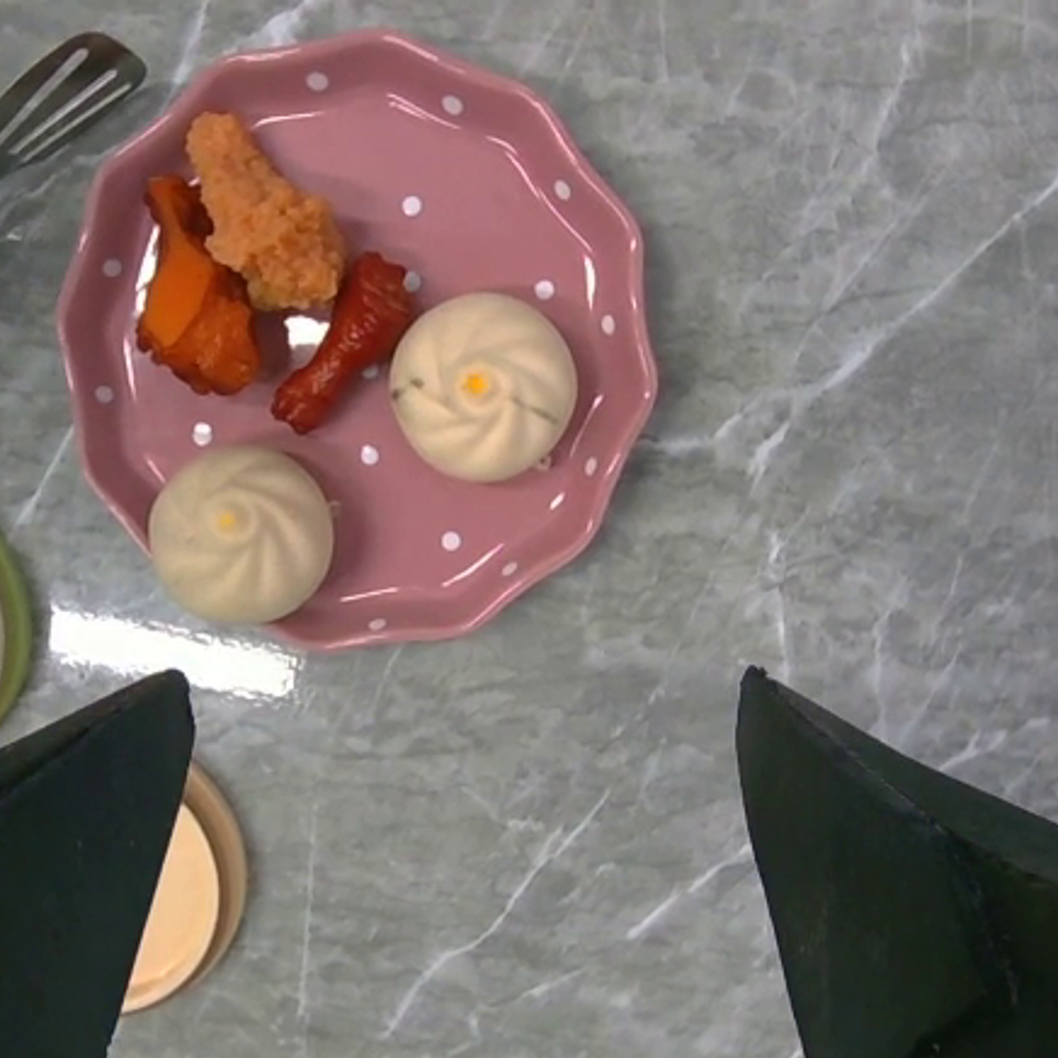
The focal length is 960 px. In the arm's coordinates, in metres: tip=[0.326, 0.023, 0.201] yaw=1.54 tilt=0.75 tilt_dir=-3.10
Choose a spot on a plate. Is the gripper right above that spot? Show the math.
Plate: at (498, 217)
Going straight down, the gripper lands at: (519, 568)
Gap right in the image ≈ -0.008 m
Gap up in the image ≈ 0.116 m
Image right, in the arm's axes = (cos(yaw), sin(yaw)) = (cos(1.54), sin(1.54)) = (0.031, 1.000)
Image up, in the arm's axes = (-sin(yaw), cos(yaw)) = (-1.000, 0.031)
Move = gap right * image right + gap up * image up = -0.008 * (0.031, 1.000) + 0.116 * (-1.000, 0.031) = (-0.116, -0.004) m
Goal = tip + move = (0.326, 0.023) + (-0.116, -0.004) = (0.210, 0.019) m
Distance to move = sqrt((-0.116)^2 + (-0.004)^2) = 0.116 m
Lined up (within 0.02 m)? 0.116 >= 0.02, so no
